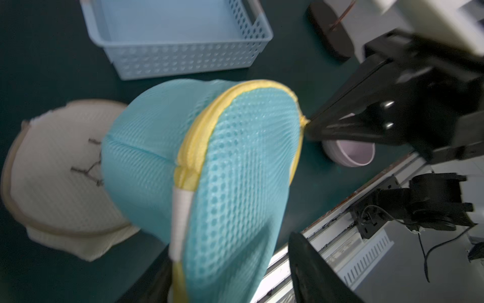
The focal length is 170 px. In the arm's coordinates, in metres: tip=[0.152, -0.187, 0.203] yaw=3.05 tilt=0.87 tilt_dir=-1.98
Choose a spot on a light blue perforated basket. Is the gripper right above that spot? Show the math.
Light blue perforated basket: pixel (185, 41)
Spot straight below the gripper: (239, 242)
Gap right in the picture ≈ -0.045 m
Gap up in the picture ≈ 0.248 m
Picture right, in the arm's axes = (cos(yaw), sin(yaw)) = (cos(3.05), sin(3.05)) = (-0.996, 0.091)
Picture up, in the arm's axes = (-sin(yaw), cos(yaw)) = (-0.091, -0.996)
Move = gap right · picture right + gap up · picture up = -0.045 · (-0.996, 0.091) + 0.248 · (-0.091, -0.996) = (0.022, -0.251) m
New position = tip + move = (0.152, -0.187) + (0.022, -0.251) = (0.174, -0.438) m
Distance to move = √(0.022² + (-0.251)²) = 0.252 m
Lined up (within 0.02 m)? 0.252 ≥ 0.02, so no
